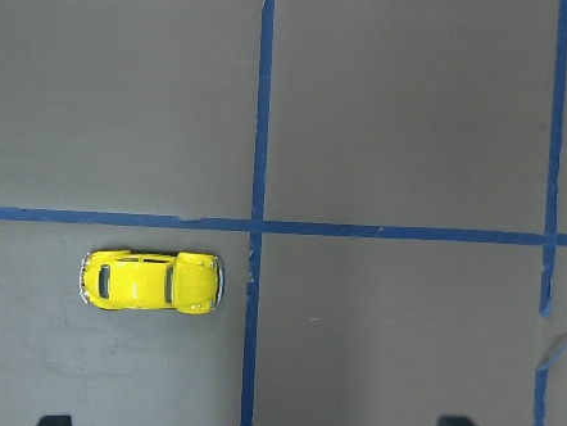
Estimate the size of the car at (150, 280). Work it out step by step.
True span: about 11.6 cm
Endpoints: (79, 277), (222, 284)
Span in pixels = sqrt((222 - 79)^2 + (284 - 277)^2) = 143 px
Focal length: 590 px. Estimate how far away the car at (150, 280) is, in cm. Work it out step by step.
Distance = focal length * true span / span in pixels = 590 * 11.6 / 143 = 47.9 cm
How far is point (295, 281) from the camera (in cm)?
49.0
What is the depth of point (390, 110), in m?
0.485
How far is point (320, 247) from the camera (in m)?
0.489
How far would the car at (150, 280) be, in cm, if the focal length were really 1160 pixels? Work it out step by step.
Distance = focal length * true span / span in pixels = 1160 * 11.6 / 143 = 94.1 cm
